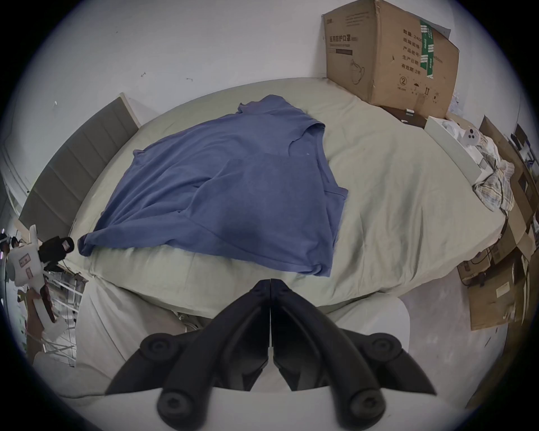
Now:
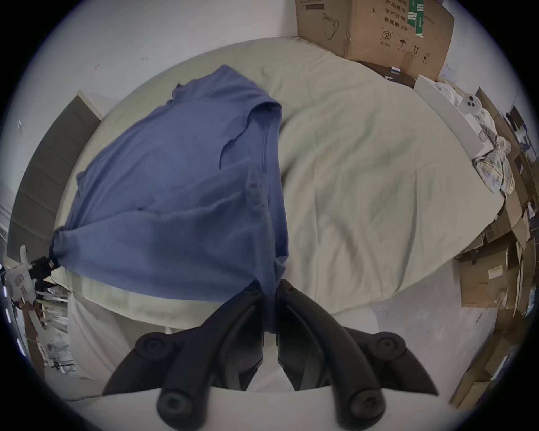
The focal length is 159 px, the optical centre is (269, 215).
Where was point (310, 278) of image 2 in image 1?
[355, 261]
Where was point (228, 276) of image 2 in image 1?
[297, 258]
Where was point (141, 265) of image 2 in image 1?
[211, 250]
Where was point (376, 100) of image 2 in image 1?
[393, 141]
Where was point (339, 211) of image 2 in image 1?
[371, 219]
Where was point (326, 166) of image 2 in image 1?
[360, 190]
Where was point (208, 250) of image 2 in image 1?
[281, 239]
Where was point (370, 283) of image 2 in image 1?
[394, 267]
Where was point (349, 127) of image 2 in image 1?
[375, 164]
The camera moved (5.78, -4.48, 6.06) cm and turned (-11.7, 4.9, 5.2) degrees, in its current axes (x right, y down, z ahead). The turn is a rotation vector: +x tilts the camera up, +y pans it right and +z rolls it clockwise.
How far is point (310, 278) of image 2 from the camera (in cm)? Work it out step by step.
Same point in image 1: (355, 261)
Lens distortion: too large to triangulate
Depth ≈ 12.9 cm
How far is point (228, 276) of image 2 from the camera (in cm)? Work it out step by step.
Same point in image 1: (297, 258)
Lens distortion: small
Corrected for the turn = (297, 258) rotated by (11.7, -4.9, -5.2) degrees = (285, 222)
Shift in x = 285 - 228 = 57 px
Pixels from centre = 285 - 269 = 16 px
Depth = (focal length × move right - pixels from centre × move ahead) / shift = (159 × 5.78 - 16 × 6.06) / 57 = (919.02 - 96.96) / 57 = 822.06 / 57 = 14.4 cm
